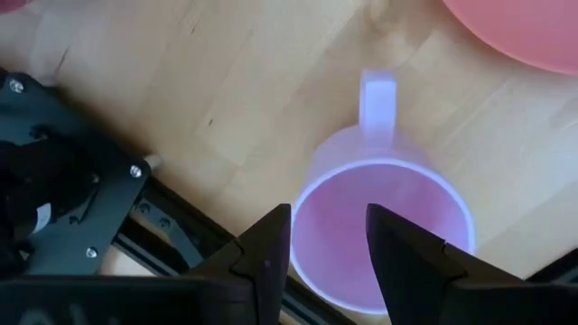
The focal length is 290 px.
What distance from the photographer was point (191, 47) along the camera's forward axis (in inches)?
8.54

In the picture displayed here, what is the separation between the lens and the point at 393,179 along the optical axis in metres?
0.199

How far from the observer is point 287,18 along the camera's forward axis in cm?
20.2

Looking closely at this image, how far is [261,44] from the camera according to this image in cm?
21.0

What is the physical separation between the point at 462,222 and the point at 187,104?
0.204m

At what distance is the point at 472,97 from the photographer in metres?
0.203

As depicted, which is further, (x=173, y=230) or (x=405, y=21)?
(x=173, y=230)

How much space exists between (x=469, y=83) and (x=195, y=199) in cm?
23.5

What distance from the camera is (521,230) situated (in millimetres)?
232

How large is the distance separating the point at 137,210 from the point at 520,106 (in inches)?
11.83

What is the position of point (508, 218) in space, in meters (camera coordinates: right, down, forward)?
(0.172, 0.041, 0.230)

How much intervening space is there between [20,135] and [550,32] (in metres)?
0.378

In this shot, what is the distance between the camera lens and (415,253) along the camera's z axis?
0.219ft

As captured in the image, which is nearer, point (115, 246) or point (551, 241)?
point (551, 241)

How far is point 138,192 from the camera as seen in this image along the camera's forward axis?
0.239 metres

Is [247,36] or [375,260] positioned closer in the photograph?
[375,260]

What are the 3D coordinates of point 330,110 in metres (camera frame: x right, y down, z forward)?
(0.030, -0.042, 0.220)

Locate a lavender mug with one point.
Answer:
[339,230]
